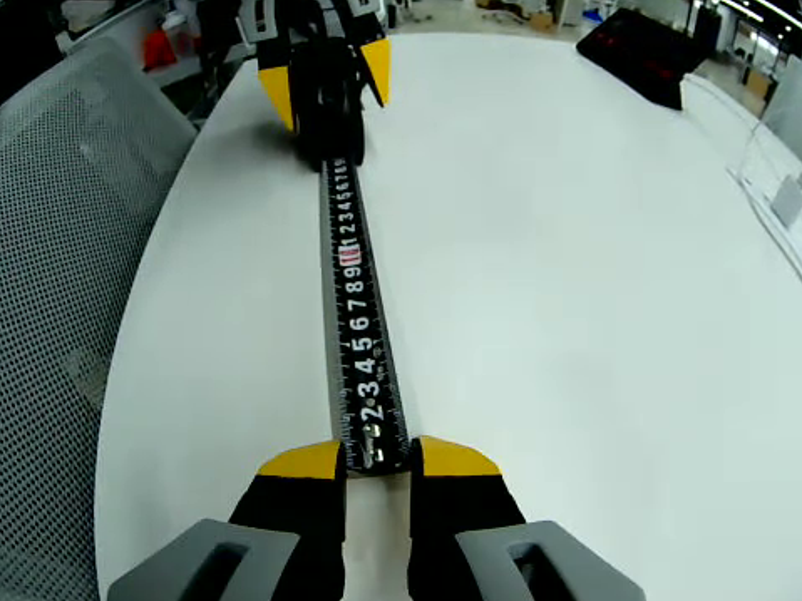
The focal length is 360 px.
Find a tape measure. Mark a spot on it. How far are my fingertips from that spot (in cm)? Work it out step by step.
Where the fingertips would meet: pixel (389, 426), depth ≈ 12.5 cm
Tape measure: pixel (372, 432), depth ≈ 11.6 cm
Forward = object depth - fingertip depth = 11.6 - 12.5 = -0.9 cm
Right of the fingertips ≈ -0.6 cm
Down from the fingertips ≈ -0.2 cm
Total distance = √(forward² + right² + down²) = √((-0.9)² + (-0.6)² + (-0.2)²) = 1.1 cm
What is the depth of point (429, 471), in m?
0.084
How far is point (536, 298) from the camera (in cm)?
16.4
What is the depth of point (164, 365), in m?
0.149
